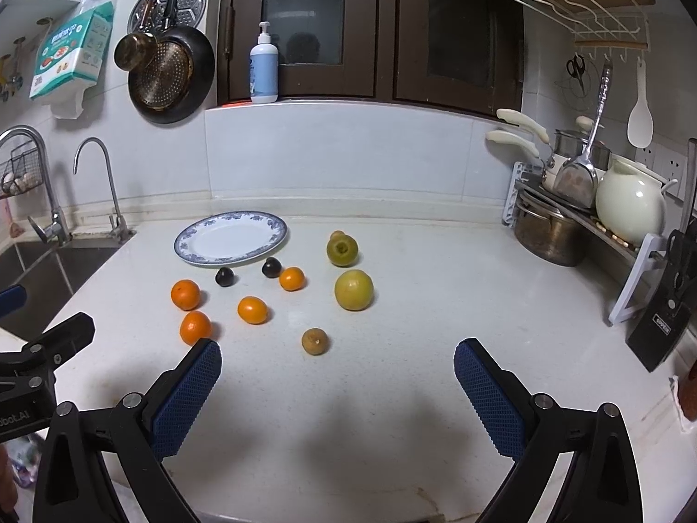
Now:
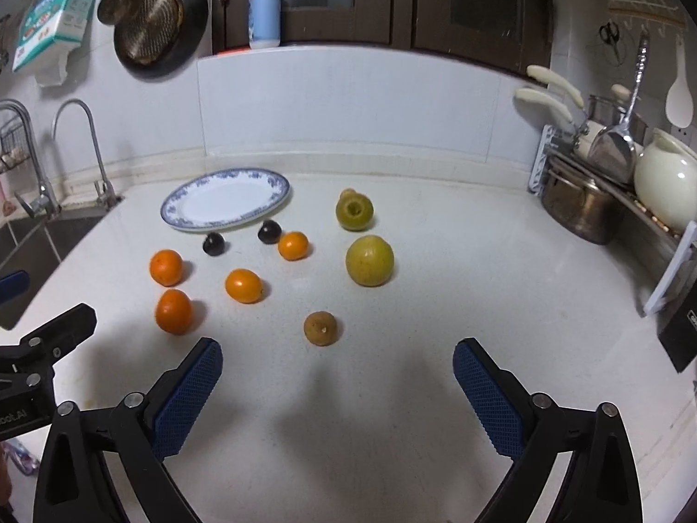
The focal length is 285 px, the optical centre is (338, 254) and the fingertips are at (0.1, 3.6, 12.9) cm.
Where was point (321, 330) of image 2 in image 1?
[315, 342]
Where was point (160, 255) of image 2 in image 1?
[181, 284]
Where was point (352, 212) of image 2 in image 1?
[340, 251]
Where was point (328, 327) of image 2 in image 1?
[320, 339]
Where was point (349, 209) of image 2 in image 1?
[337, 249]
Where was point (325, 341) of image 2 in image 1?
[318, 351]
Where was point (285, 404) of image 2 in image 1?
[287, 408]
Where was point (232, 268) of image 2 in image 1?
[243, 296]
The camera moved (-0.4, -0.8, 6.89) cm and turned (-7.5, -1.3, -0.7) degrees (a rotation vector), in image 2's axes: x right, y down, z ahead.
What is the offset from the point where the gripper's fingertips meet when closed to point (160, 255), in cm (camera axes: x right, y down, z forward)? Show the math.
Same point in image 1: (181, 284)
Lens distortion: too large to triangulate
Depth by eye ≈ 26.3 cm
Right of the camera ≈ -19.1 cm
Down from the camera ≈ 0.0 cm
Offset = (right, down, depth) - fingertips = (-19.1, 0.0, 26.3) - (0.1, 3.6, 12.9) = (-19.2, -3.6, 13.4) cm
Would the fingertips close on that exact spot? no
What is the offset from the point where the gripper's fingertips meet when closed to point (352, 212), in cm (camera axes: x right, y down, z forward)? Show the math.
Same point in image 1: (340, 251)
Lens distortion: small
With the camera's turn undone = (340, 251) rotated by (7.5, 1.3, 0.7) degrees = (347, 213)
Parallax in x = 347 - 352 = -5 px, too small to triangulate
Depth by eye ≈ 34.9 cm
Right of the camera = (x - centre x) · depth / focal length = (352 - 338) · 34.9 / 285 = 1.7 cm
Down from the camera = (y - centre y) · depth / focal length = (212 - 254) · 34.9 / 285 = -5.1 cm
Offset = (right, down, depth) - fingertips = (1.7, -5.1, 34.9) - (0.1, 3.6, 12.9) = (1.6, -8.7, 22.0) cm
Would the fingertips close on that exact spot? no
